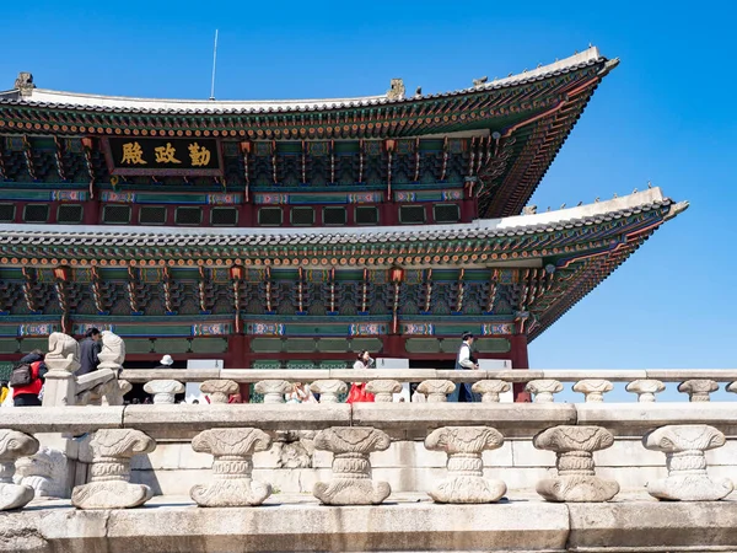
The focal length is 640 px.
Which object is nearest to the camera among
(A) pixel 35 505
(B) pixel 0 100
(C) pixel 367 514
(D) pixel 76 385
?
(C) pixel 367 514

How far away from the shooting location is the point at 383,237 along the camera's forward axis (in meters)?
16.0

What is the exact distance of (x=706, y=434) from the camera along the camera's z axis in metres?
5.17

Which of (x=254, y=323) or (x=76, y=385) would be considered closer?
(x=76, y=385)

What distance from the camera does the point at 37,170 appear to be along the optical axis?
18500 mm

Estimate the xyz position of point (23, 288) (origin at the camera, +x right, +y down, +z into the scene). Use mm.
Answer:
(-9084, 308, 16750)

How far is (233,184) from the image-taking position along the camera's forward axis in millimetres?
18922

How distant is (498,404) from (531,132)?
1454cm

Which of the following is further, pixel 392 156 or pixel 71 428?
pixel 392 156

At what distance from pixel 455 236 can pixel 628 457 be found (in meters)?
7.35

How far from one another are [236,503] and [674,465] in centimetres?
358

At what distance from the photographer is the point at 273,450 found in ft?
30.9

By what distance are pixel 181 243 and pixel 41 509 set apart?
1075 centimetres

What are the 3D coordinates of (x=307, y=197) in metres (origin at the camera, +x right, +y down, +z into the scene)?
(-1.81, -2.36, 18.94)

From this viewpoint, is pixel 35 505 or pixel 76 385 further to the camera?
pixel 76 385

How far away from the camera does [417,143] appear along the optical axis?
18250 mm

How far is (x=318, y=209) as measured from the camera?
18.9 m

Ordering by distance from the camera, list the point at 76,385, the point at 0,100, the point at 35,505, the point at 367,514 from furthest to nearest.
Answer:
1. the point at 0,100
2. the point at 76,385
3. the point at 35,505
4. the point at 367,514

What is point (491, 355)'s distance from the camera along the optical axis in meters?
17.4

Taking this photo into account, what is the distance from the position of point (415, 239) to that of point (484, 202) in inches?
284

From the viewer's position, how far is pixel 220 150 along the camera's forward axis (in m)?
18.1

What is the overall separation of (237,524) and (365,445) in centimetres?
115

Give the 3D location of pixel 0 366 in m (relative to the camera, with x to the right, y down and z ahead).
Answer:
(-9.87, 2.42, 17.05)
